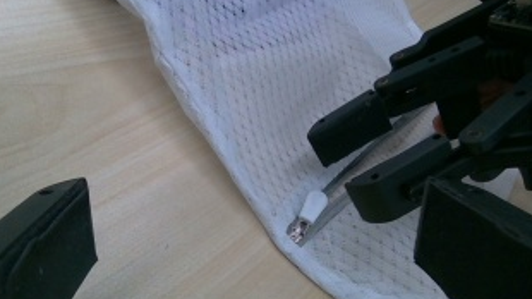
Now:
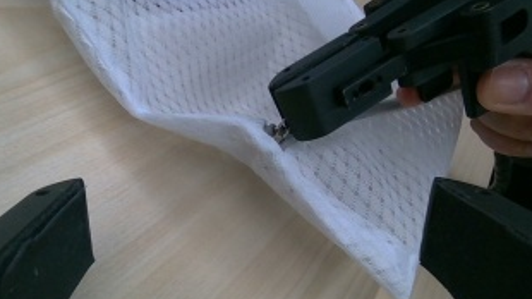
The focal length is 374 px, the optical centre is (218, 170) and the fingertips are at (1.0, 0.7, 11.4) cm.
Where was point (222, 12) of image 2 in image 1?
[290, 48]
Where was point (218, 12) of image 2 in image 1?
[287, 49]
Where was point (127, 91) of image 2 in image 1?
[213, 127]
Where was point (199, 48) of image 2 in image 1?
[272, 82]
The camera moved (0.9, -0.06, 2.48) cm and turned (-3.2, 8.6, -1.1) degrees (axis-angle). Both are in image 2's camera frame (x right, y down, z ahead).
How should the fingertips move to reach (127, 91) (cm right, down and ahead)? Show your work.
In image 1: (213, 127)
Lens distortion: small
Without the rotation = (213, 127) rotated by (3.2, -8.6, 1.1) degrees = (157, 104)
Shift in x = 157 - 127 = 30 px
Pixels from centre = 157 - 218 = -61 px
Depth = (focal length × move right - pixels from centre × move ahead) / shift = (374 × 0.9 - (-61) × 2.48) / 30 = (336.6 - (-151.28)) / 30 = 487.88 / 30 = 16.3 cm
Right of the camera = (x - centre x) × depth / focal length = (127 - 218) × 16.3 / 374 = -4.0 cm
Down from the camera = (y - centre y) × depth / focal length = (91 - 170) × 16.3 / 374 = -3.4 cm
From the fingertips = (right, down, depth) - fingertips = (-4.0, -3.4, 16.3) - (1.0, 0.7, 11.4) = (-5.0, -4.1, 4.9) cm
Would closing now pinch that exact spot? no
